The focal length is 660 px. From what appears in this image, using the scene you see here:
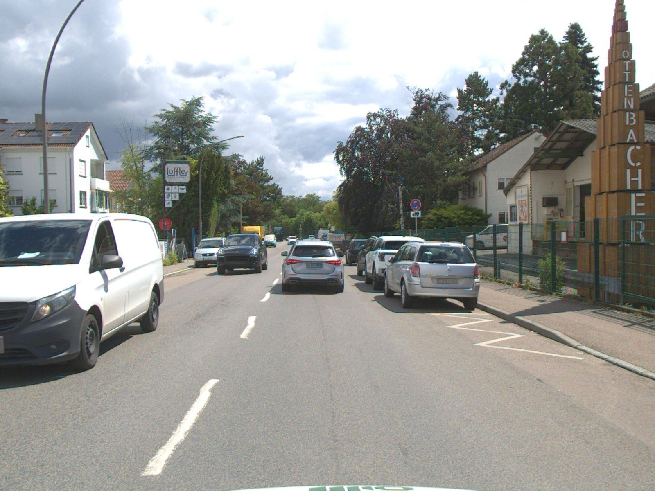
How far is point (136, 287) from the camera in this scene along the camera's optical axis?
31.8 ft

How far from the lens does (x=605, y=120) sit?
1508cm

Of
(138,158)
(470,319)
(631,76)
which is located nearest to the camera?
(470,319)

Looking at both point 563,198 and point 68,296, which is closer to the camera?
point 68,296

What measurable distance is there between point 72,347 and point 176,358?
1363 mm

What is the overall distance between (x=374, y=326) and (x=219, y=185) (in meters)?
44.8

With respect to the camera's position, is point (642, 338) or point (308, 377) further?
point (642, 338)

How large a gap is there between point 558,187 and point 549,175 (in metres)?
0.86

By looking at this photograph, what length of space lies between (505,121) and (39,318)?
71.8 meters

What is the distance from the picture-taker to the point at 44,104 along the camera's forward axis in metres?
21.7

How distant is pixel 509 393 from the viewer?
6.78 meters

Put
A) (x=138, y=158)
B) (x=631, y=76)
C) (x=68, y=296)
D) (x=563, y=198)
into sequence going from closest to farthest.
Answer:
(x=68, y=296) → (x=631, y=76) → (x=563, y=198) → (x=138, y=158)

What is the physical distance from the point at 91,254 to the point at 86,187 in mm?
57860

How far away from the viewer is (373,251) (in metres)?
21.5

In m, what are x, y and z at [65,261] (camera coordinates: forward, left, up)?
(8.17, 3.24, -0.19)

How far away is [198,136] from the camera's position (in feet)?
200

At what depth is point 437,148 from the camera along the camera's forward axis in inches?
2319

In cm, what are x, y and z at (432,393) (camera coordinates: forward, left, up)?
(676, -107, -144)

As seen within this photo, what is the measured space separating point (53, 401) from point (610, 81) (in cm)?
1352

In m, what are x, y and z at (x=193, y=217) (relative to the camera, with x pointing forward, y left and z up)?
(55.57, 11.30, 2.24)

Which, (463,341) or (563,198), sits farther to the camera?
(563,198)

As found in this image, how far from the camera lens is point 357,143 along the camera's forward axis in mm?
67357

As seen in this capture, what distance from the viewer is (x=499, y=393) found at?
683 cm
